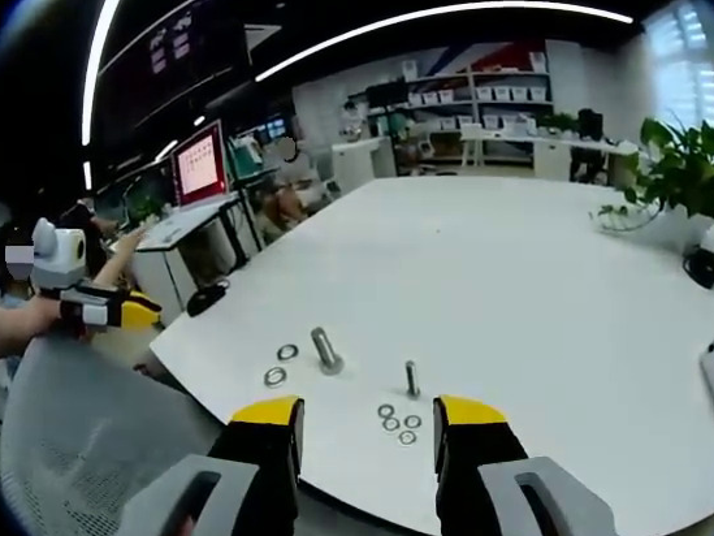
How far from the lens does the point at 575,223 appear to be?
1.829 feet

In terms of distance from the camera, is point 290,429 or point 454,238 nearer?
point 290,429

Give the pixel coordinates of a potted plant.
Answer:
[688, 176]

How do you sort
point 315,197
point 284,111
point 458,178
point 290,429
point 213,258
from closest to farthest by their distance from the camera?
point 290,429 < point 458,178 < point 213,258 < point 315,197 < point 284,111

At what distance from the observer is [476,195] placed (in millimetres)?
850

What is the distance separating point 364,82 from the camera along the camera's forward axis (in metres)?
4.77

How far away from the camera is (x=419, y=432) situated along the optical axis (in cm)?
24.9

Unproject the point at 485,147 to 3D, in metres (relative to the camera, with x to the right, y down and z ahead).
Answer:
(2.334, -2.215, 4.285)

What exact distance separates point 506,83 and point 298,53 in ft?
11.83

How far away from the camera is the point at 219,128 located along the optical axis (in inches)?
25.75

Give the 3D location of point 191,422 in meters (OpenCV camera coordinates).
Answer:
(-0.244, 0.224, 0.303)

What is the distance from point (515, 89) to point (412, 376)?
17.436 ft

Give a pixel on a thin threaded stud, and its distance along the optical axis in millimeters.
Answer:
(412, 379), 274 millimeters

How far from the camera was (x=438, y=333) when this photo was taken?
370mm

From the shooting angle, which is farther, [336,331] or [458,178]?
[458,178]

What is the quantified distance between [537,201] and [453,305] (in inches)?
23.22

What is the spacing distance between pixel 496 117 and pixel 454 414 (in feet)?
17.68

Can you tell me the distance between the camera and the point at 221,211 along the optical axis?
0.70 m

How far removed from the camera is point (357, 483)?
21.1cm
